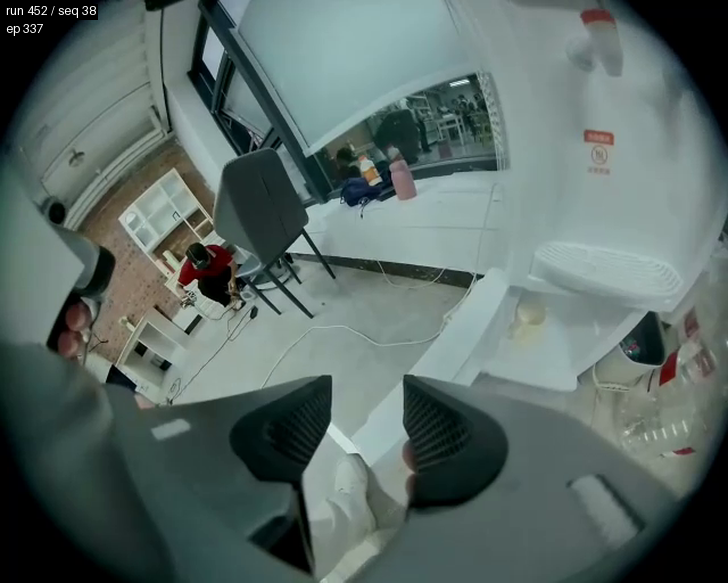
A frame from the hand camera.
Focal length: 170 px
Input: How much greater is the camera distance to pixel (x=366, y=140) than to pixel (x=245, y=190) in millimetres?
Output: 318 millimeters
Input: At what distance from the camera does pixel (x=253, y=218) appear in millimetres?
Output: 549 millimeters
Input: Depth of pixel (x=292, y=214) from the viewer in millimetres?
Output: 747 millimeters
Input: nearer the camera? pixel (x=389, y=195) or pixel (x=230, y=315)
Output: pixel (x=389, y=195)
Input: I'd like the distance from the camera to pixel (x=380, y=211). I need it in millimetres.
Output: 643 millimeters
